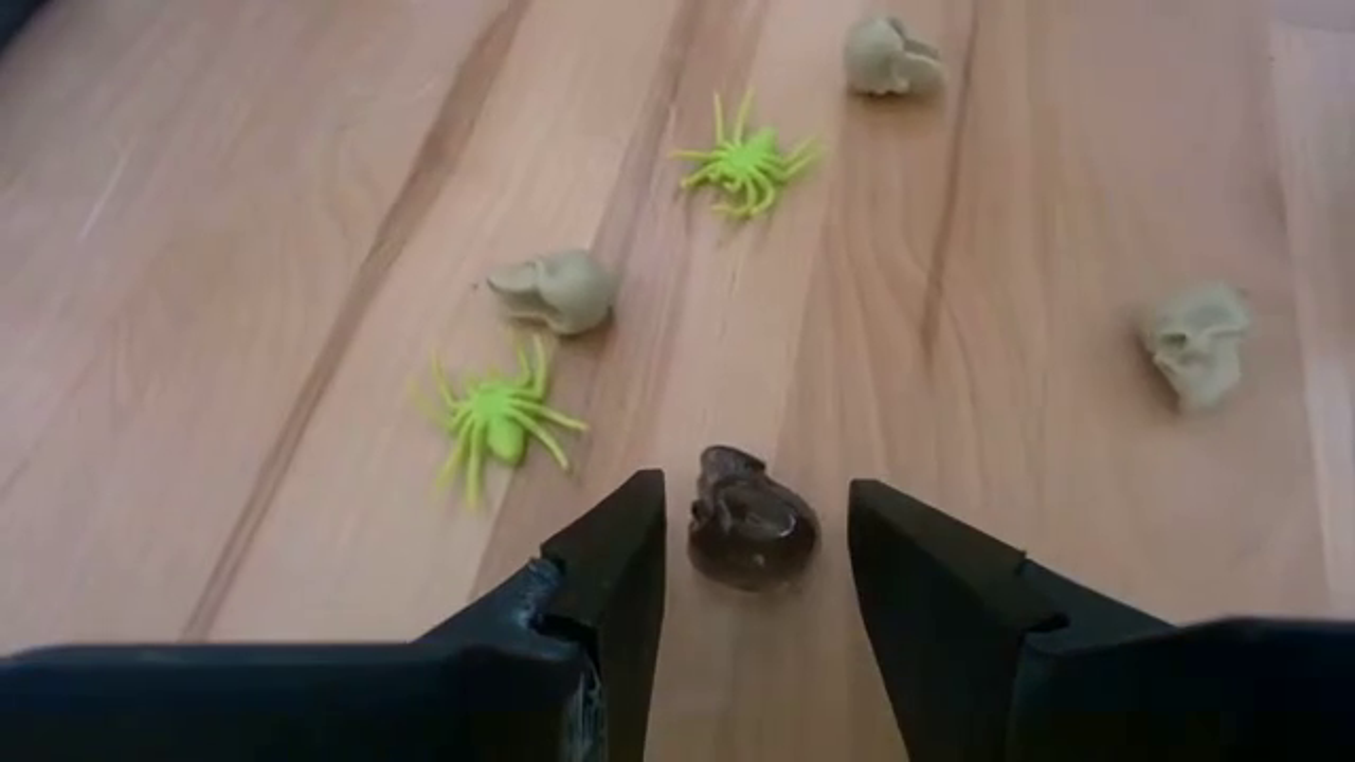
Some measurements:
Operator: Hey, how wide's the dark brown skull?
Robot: 2.2 cm
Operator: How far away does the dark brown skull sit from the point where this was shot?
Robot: 10.9 cm
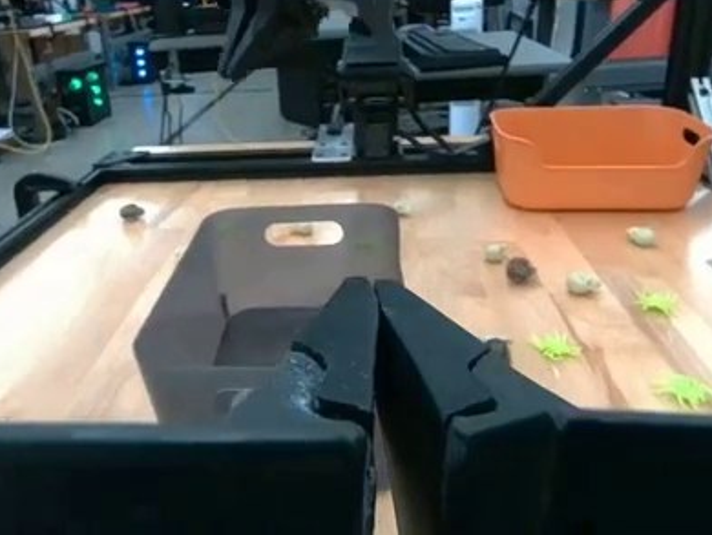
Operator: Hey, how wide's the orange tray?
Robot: 20.5 cm
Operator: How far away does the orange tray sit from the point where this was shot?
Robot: 69.5 cm
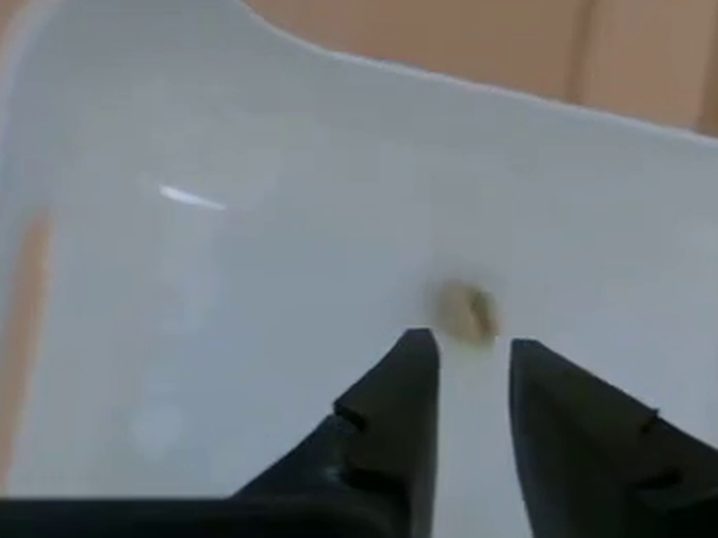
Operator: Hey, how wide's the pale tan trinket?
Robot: 1.9 cm
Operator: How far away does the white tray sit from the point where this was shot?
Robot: 17.5 cm
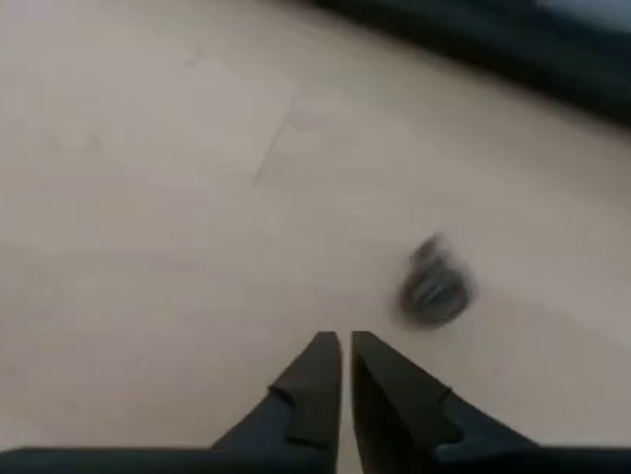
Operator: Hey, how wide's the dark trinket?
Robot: 2.4 cm
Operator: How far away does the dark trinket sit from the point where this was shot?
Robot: 15.2 cm
